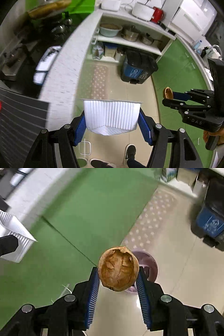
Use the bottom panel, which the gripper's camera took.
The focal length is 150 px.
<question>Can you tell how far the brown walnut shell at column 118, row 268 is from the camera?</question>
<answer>0.110 meters</answer>
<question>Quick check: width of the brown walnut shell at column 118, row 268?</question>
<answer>0.032 meters</answer>
